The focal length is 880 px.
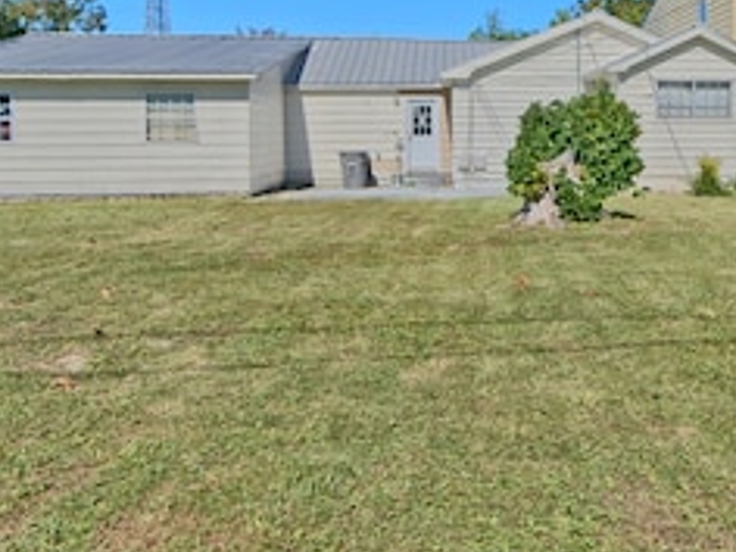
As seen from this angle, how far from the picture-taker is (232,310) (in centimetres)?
705

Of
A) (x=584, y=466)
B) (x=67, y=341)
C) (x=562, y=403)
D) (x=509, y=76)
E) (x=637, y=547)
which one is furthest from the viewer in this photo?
(x=509, y=76)

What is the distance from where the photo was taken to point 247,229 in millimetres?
12625

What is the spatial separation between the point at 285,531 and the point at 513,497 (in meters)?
0.79

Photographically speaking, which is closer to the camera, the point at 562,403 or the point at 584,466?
the point at 584,466

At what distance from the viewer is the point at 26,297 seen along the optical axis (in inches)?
312

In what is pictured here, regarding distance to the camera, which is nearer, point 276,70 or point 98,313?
point 98,313

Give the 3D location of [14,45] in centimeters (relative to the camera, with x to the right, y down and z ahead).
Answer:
(-762, -534, 2197)

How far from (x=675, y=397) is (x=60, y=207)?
1427 cm

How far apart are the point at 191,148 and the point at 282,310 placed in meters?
12.3

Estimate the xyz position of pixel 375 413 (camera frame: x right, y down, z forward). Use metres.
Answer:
(0.08, 0.63, 4.43)

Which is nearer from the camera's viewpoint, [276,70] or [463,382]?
[463,382]

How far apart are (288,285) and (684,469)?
4980 mm

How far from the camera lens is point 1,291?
8.24 m

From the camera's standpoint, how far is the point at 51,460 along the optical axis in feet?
13.7

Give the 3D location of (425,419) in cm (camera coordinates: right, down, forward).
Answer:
(31, 65, 429)

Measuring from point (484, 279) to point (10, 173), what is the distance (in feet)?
45.1

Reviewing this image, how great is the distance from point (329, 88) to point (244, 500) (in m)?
18.0

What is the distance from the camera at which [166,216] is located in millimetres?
14774

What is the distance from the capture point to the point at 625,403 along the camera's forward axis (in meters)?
4.28

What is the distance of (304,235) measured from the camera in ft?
38.2

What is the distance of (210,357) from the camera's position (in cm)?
570

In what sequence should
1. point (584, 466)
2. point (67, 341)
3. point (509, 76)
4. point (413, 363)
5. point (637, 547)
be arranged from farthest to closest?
point (509, 76), point (67, 341), point (413, 363), point (584, 466), point (637, 547)
